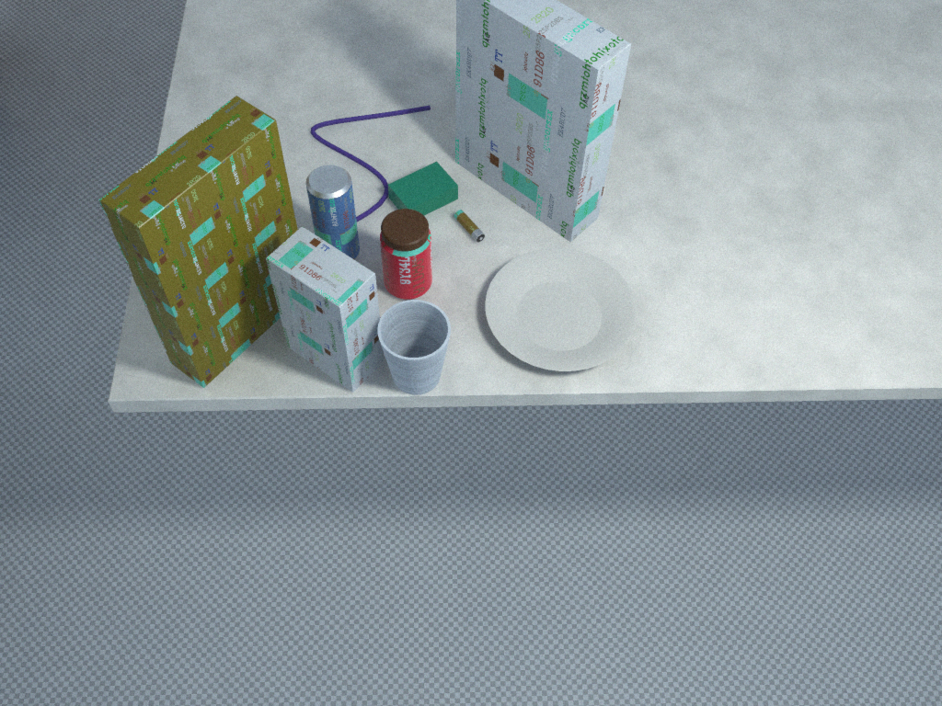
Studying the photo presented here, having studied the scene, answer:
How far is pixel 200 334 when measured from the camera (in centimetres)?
108.7

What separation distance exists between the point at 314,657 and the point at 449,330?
964 mm

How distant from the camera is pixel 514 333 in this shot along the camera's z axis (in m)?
1.194

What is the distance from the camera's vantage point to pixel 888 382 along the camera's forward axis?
117.6 centimetres

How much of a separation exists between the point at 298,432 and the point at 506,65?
1118 millimetres

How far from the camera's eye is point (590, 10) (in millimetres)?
1535

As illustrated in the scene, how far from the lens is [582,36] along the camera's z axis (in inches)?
42.15

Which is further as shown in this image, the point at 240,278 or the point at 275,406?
the point at 275,406

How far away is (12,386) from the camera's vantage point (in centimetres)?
211.2

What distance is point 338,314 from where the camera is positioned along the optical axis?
1026 mm

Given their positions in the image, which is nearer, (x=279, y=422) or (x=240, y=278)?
(x=240, y=278)

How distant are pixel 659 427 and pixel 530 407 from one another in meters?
0.274

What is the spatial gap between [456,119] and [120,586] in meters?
1.149

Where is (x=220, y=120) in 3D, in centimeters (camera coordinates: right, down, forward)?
(-25.0, -23.2, 98.9)

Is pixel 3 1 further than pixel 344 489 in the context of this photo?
Yes

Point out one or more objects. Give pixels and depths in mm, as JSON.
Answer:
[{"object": "block", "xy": [424, 189], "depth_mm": 1293}, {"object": "can", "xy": [333, 208], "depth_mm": 1160}]

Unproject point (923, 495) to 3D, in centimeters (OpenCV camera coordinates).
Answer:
(91.7, 28.8, 201.2)

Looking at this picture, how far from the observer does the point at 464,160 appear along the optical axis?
4.389 feet
